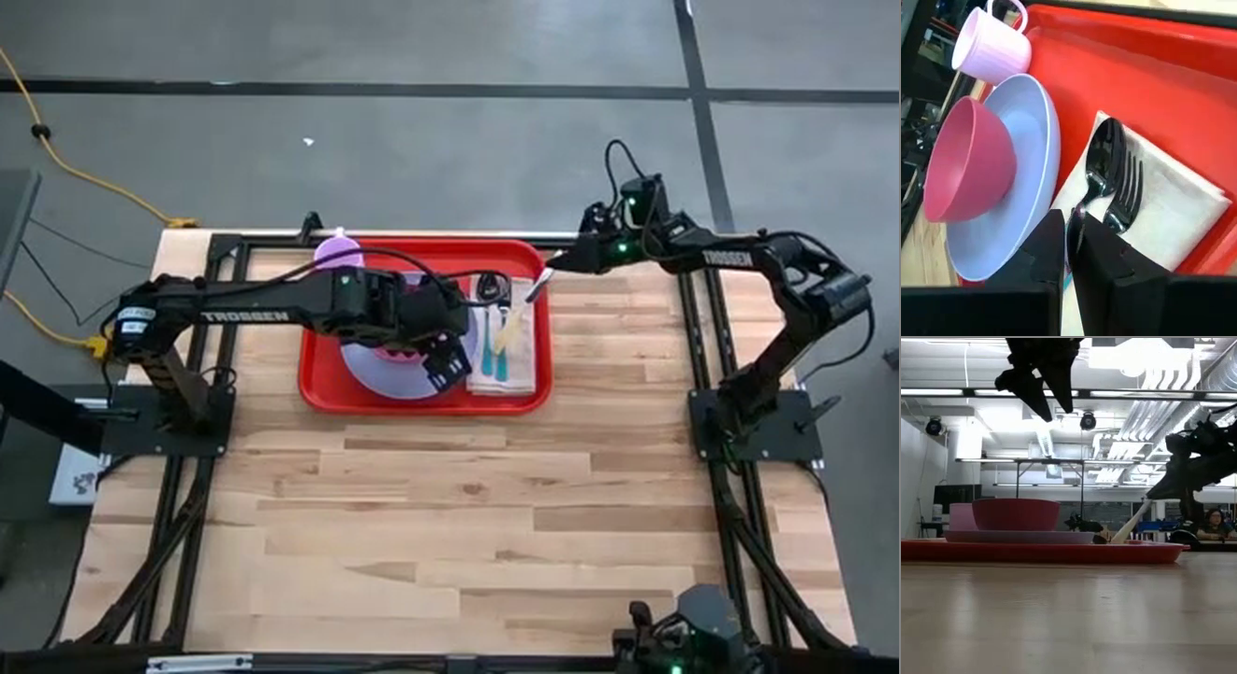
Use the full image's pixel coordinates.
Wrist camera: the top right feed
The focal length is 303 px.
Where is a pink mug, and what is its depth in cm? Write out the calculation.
Position in the image: (994, 43)
Endpoints: (955, 43), (1029, 43)
Span in the image = 1029 − 955 = 74 px
Real span ≈ 10.4 cm
Distance from the camera = focal length × real span / span in the image = 303 × 10.4 / 74 = 42.6 cm
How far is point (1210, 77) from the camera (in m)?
0.20
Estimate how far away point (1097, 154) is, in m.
0.24
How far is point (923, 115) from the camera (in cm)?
97.4
